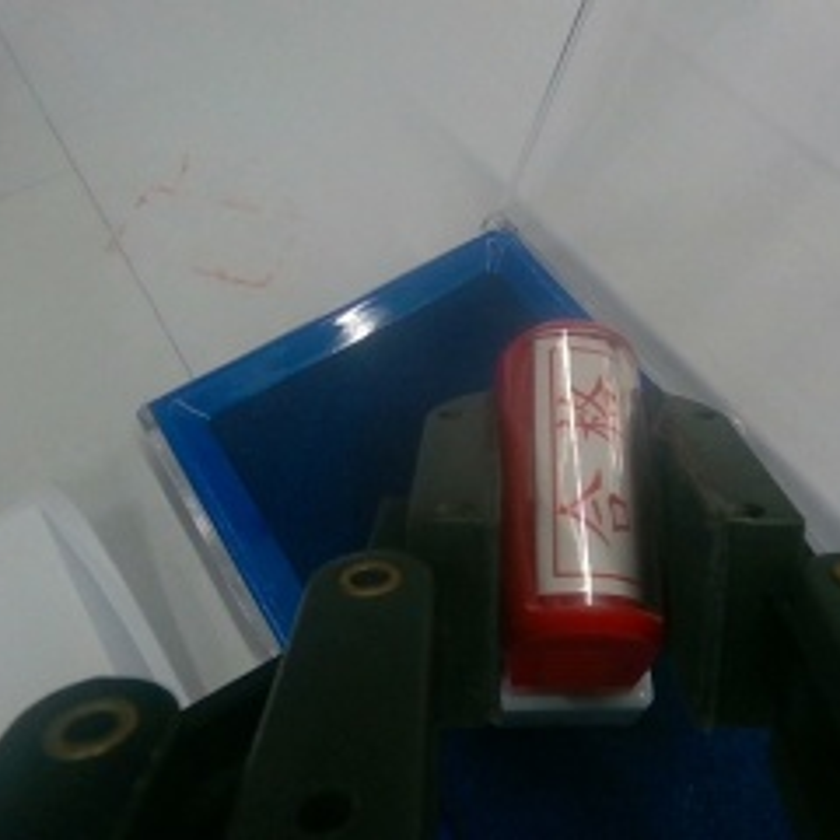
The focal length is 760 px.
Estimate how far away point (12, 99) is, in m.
0.21
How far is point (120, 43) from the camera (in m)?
0.23
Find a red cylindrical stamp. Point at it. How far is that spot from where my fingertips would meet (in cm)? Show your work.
Where the fingertips would meet: at (562, 477), depth: about 11.2 cm
Red cylindrical stamp: at (582, 624), depth: about 8.2 cm
Forward = object depth - fingertip depth = 8.2 - 11.2 = -3.0 cm
Right of the fingertips: about 0.0 cm
Down from the fingertips: about 1.4 cm
Distance = sqrt(forward^2 + right^2 + down^2) = sqrt((-3.0)^2 + 0.0^2 + 1.4^2) = 3.3 cm
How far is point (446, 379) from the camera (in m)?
0.15
